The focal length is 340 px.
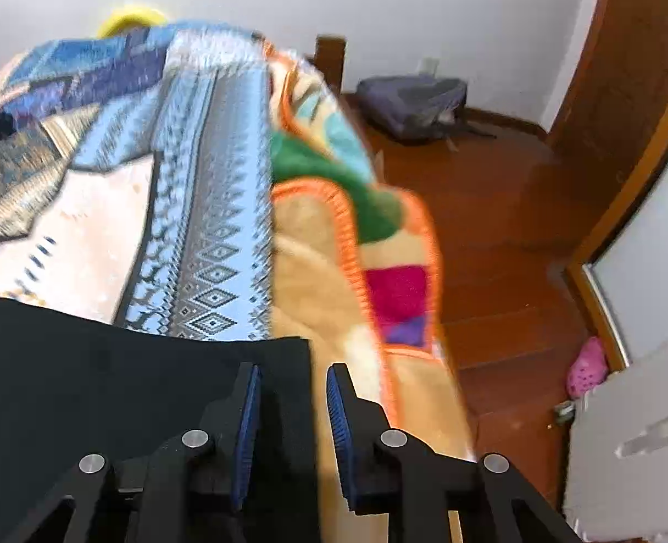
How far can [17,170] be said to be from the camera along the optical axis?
0.201 meters

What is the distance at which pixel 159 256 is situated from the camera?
7.66 inches

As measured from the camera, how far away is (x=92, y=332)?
139 mm

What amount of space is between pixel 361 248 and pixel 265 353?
97mm

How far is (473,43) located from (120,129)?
161.7cm

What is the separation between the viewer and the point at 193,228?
8.08 inches

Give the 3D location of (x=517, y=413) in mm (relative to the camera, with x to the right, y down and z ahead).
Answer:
(465, 333, 696)

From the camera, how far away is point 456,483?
0.066 metres

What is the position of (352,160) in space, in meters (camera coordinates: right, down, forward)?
(0.017, -0.094, 0.276)

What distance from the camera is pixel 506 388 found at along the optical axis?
73.3 cm

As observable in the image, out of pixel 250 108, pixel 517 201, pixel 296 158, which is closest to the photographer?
pixel 296 158

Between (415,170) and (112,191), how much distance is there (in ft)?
3.676

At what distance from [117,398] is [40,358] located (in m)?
0.051

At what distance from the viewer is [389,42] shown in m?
1.217

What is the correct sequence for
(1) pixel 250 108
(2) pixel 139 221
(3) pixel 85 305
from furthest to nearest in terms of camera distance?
1. (1) pixel 250 108
2. (2) pixel 139 221
3. (3) pixel 85 305

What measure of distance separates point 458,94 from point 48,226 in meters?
1.449

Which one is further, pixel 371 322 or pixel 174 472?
pixel 371 322

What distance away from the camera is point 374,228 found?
22.1 centimetres

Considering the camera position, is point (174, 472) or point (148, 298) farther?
point (148, 298)

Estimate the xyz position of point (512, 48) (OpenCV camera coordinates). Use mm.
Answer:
(930, -1112, 1248)

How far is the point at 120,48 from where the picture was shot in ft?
1.382

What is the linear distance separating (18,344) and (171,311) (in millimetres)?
93

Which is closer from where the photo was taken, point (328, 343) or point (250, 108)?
point (328, 343)
